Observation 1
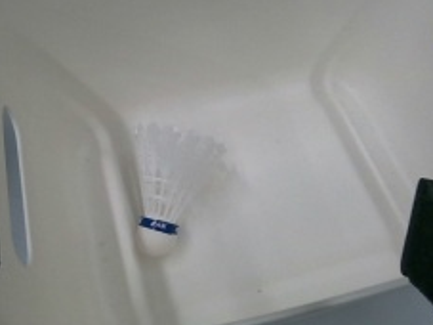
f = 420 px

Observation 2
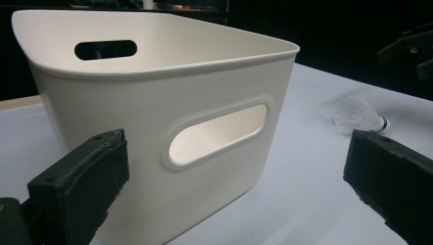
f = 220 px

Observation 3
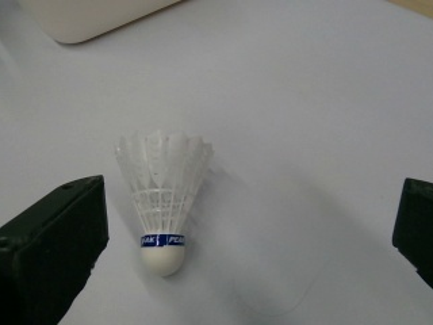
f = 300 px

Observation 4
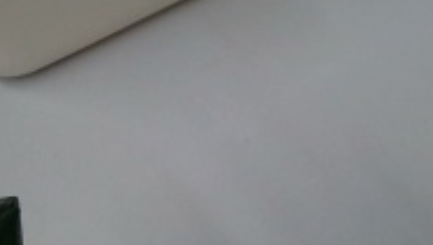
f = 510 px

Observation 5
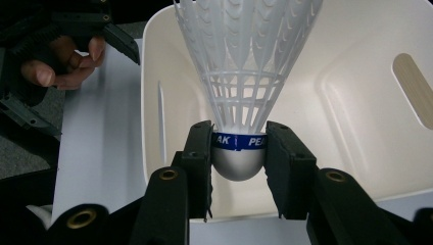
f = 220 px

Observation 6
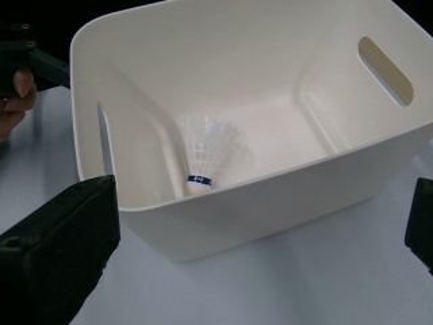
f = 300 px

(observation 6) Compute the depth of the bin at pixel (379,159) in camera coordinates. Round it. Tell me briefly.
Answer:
I'd say 19 cm.
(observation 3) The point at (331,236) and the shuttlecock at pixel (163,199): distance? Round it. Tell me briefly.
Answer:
That's roughly 11 cm.
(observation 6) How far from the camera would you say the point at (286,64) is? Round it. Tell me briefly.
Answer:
The camera is 34 cm from the point at (286,64).
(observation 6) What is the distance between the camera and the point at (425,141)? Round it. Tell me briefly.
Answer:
Approximately 20 cm.
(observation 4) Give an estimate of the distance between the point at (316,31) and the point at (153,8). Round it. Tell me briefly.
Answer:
Around 10 cm, point to point.
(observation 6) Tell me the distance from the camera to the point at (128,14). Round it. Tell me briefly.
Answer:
24 cm, roughly.
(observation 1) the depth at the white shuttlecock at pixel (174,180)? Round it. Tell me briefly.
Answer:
Approximately 29 cm.
